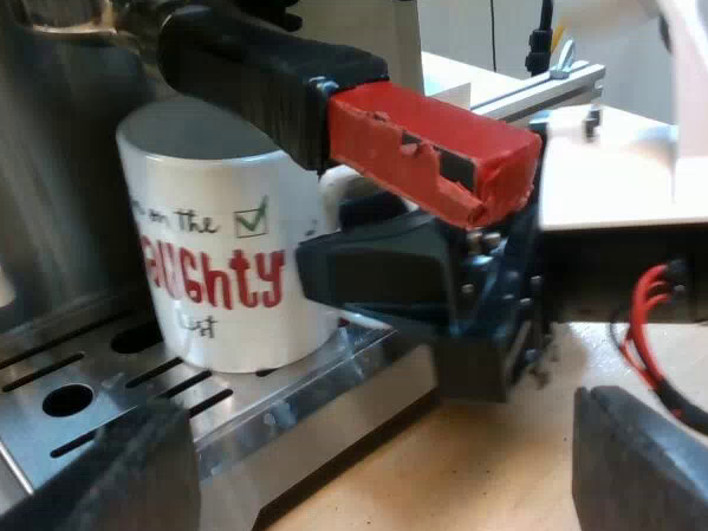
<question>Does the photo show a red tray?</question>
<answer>Nope.</answer>
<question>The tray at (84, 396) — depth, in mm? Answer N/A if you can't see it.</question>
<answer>293 millimeters.</answer>
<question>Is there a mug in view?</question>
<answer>Yep.</answer>
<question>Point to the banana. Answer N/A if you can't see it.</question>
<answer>N/A</answer>
